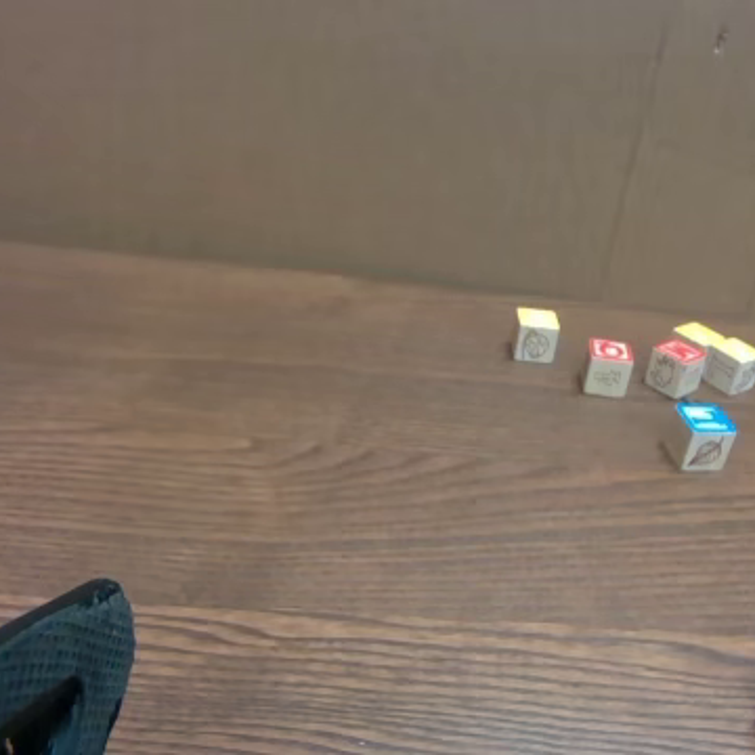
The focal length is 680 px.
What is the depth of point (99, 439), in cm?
37.2
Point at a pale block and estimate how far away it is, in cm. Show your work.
Position in the image: (609, 370)
Edge pixels: (604, 394), (613, 342)
Span in the image = √((613 − 604)² + (394 − 342)²) = 53 px
Actual span ≈ 3.7 cm
Distance from the camera = focal length × actual span ÷ span in the image = 680 × 3.7 ÷ 53 = 47.5 cm
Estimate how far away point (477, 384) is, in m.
0.48
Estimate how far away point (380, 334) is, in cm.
52.3
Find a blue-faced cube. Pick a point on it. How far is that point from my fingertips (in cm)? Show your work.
Where the fingertips would meet: pixel (471, 619), depth ≈ 9.5 cm
Blue-faced cube: pixel (701, 439), depth ≈ 40.8 cm
Forward = object depth − fingertip depth = 40.8 − 9.5 = 31.3 cm
Right of the fingertips ≈ 13.5 cm
Down from the fingertips ≈ 0.3 cm
Straight-line distance = √(forward² + right² + down²) = √(31.3² + 13.5² + 0.3²) = 34.1 cm
